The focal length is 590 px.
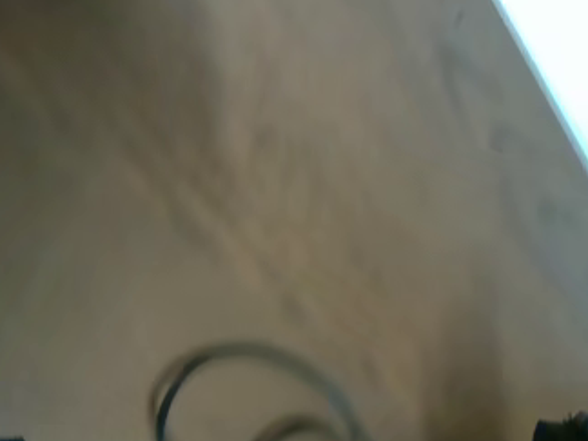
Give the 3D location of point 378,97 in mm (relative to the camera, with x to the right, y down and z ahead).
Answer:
(58, -85, 414)

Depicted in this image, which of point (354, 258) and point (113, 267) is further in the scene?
point (354, 258)

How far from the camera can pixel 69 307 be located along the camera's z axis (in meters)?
0.263

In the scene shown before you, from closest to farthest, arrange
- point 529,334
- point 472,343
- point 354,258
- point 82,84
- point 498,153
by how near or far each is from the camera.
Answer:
point 82,84
point 354,258
point 472,343
point 498,153
point 529,334

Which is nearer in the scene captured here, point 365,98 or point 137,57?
point 137,57

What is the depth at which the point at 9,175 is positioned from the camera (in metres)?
0.247

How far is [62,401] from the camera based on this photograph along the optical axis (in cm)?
25.9

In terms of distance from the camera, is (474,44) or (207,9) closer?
(207,9)

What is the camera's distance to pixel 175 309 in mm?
300

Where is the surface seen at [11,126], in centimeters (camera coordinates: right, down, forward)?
(-12.0, -4.0, 24.9)

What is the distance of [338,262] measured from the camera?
1.258 feet

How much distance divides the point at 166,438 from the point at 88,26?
204 mm

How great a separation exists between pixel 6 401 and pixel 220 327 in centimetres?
11.4

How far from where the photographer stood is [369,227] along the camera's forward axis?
15.90 inches

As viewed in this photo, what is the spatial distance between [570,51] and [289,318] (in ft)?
1.233

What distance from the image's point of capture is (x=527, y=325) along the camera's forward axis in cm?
55.4

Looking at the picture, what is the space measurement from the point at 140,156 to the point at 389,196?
193 millimetres

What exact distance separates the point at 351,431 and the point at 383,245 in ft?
0.418

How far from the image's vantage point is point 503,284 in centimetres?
52.4

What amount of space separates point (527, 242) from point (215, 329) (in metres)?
0.356

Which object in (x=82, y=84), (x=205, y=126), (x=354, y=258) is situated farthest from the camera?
(x=354, y=258)

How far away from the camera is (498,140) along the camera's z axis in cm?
52.2

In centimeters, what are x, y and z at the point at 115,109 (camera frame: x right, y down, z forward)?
(-8.6, -5.3, 28.1)
